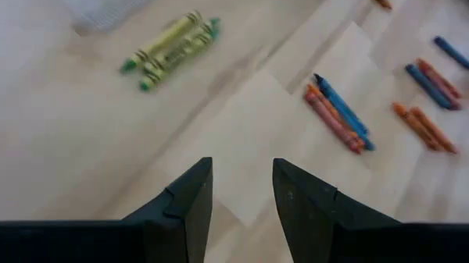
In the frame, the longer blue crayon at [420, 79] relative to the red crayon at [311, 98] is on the right.
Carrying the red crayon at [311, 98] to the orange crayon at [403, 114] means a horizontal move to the right in the frame.
